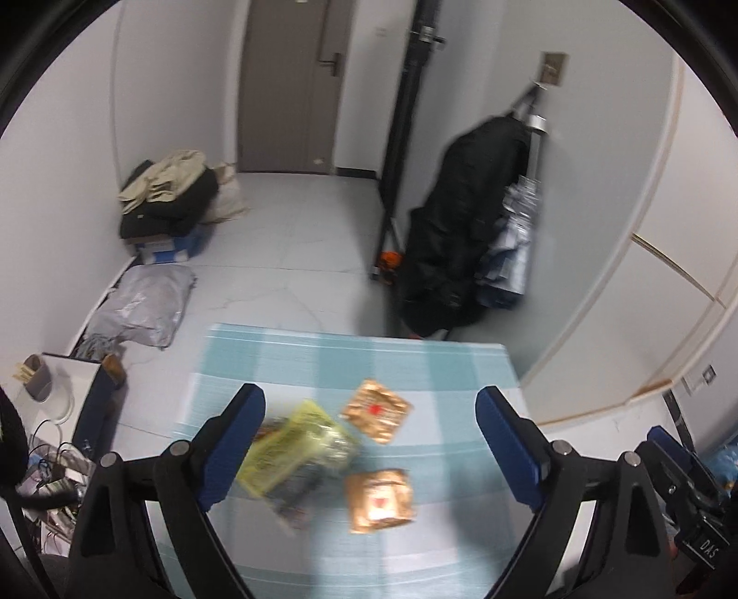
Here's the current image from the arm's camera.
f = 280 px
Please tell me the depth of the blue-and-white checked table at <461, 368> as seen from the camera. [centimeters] 32.8 centimeters
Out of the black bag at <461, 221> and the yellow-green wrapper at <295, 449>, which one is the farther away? the black bag
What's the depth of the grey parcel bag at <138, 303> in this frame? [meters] 0.619 meters
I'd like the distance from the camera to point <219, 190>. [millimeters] 1083 millimeters
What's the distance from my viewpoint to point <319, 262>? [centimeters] 107.6 centimeters
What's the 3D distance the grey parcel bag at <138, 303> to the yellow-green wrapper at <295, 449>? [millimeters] 728 millimeters
